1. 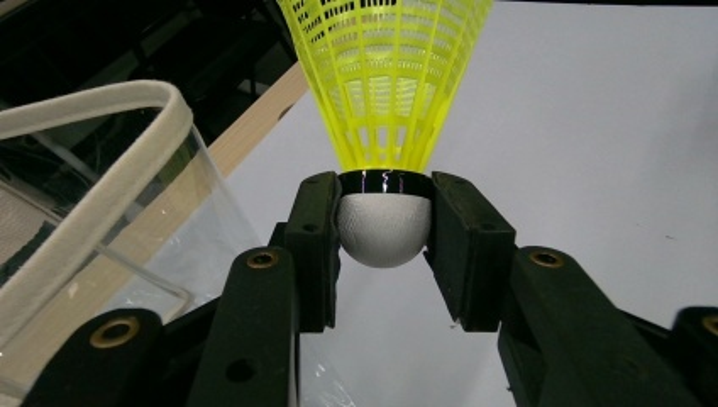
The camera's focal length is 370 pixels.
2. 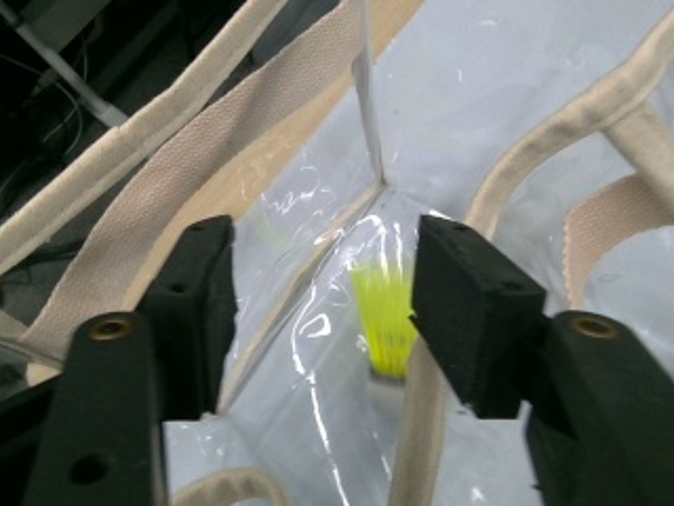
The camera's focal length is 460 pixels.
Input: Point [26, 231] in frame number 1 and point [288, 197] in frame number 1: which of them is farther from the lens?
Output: point [288, 197] in frame number 1
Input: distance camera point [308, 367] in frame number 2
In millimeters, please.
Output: 296 mm
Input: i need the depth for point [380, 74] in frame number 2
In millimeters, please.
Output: 384 mm
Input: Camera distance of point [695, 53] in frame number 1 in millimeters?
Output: 335 mm
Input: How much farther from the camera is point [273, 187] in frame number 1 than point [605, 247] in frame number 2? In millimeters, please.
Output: 220 mm
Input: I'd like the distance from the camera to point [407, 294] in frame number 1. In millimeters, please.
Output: 270 mm
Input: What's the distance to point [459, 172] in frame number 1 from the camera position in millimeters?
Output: 324 mm
